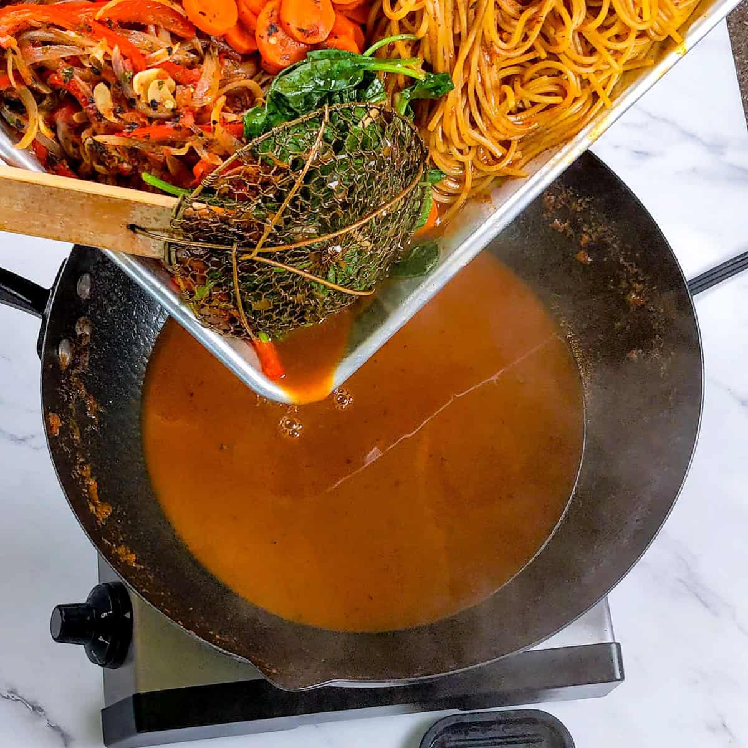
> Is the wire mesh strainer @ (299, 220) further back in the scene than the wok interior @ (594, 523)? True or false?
False.
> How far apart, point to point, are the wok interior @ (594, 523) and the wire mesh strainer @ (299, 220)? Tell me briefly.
0.269m or so.
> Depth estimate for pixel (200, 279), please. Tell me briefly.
Maybe 0.528m.
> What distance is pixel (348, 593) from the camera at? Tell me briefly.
Its depth is about 0.653m.
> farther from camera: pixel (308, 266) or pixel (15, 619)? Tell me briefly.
Pixel (15, 619) is farther.
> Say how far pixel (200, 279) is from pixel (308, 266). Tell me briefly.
Roughly 0.048m in a straight line.
